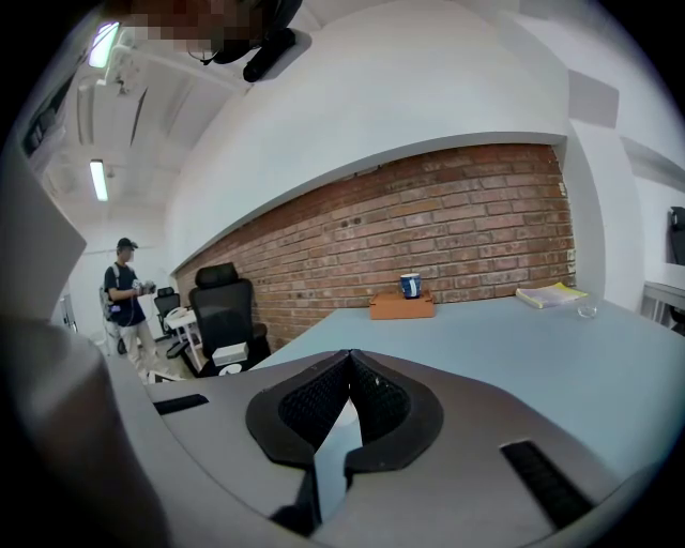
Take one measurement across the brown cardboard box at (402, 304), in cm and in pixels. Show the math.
Real size ≈ 23.7 cm
Opposite edges: (369, 307), (432, 303)
Apparent size = √((432 - 369)² + (307 - 303)²) = 63 px
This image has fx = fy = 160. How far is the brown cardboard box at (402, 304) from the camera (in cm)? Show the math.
Depth = focal length · real size / apparent size = 160 · 23.7 / 63 = 60.2 cm
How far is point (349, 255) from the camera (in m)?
0.81
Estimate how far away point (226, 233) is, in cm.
119.3
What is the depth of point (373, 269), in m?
0.77
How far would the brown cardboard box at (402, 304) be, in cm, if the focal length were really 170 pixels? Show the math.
Depth = focal length · real size / apparent size = 170 · 23.7 / 63 = 64.0 cm
